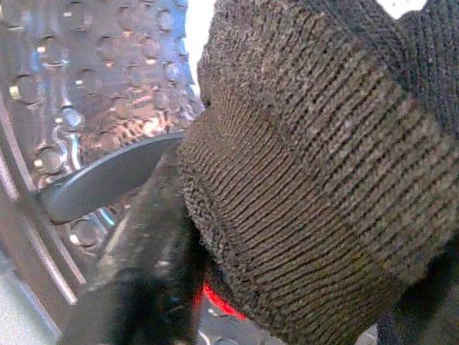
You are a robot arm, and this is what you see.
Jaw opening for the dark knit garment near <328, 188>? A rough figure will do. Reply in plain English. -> That'd be about 2 inches.
